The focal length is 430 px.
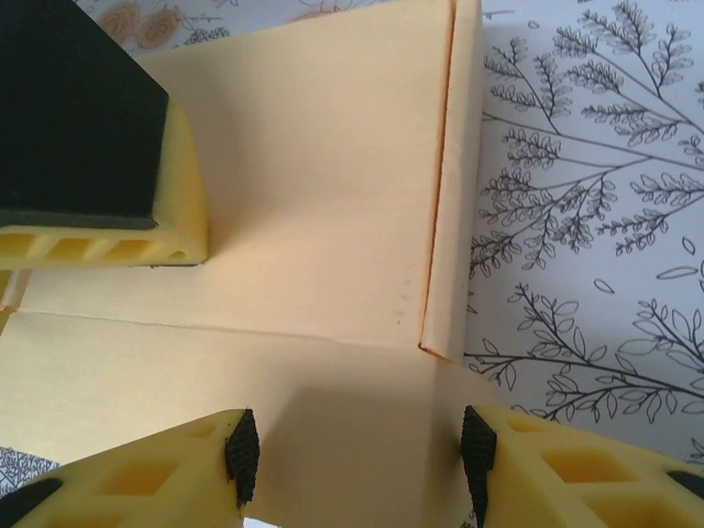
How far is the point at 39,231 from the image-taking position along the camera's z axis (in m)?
0.07

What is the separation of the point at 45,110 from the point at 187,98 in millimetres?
79

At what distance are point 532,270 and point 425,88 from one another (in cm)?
6.1

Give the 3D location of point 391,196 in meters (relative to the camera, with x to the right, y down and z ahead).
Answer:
(0.009, -0.017, 0.108)

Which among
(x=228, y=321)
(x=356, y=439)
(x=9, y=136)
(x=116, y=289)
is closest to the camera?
(x=9, y=136)

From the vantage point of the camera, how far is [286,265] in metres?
0.11

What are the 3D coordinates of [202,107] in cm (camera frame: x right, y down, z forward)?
(-5.1, -5.3, 14.4)

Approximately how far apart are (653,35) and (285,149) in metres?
0.12

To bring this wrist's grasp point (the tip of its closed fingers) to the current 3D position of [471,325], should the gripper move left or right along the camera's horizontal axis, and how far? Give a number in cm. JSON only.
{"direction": "right", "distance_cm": 3.4}

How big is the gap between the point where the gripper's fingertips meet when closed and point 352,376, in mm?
11

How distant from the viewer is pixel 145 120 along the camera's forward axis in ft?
0.31

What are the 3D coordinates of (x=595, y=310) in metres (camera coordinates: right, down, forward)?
(0.067, 0.013, 0.119)

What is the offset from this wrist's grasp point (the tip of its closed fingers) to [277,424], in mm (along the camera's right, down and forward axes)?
(-19, 2, 7)

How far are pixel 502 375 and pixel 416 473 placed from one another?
4.7 cm

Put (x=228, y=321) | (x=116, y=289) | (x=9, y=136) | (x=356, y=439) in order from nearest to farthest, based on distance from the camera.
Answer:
(x=9, y=136)
(x=356, y=439)
(x=228, y=321)
(x=116, y=289)

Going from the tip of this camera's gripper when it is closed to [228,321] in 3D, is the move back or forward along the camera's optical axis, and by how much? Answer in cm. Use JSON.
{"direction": "forward", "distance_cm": 2.1}

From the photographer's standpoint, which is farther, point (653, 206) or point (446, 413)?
point (653, 206)

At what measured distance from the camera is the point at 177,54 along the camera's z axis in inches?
6.31

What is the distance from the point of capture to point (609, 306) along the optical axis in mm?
118

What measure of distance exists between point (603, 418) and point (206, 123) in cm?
14.6

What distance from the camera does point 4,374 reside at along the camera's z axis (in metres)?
0.14

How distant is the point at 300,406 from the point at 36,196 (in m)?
0.07

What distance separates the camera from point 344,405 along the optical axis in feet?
0.31

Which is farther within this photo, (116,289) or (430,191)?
(116,289)

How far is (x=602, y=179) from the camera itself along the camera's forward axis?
129 millimetres

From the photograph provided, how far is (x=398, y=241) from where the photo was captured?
104 millimetres
